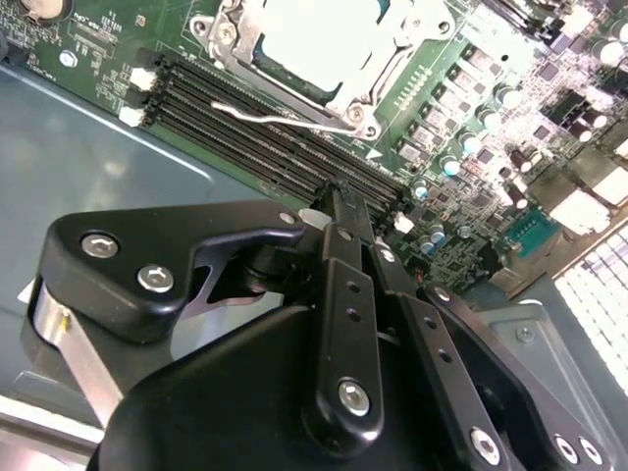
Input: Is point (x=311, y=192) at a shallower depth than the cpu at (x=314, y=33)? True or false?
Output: false
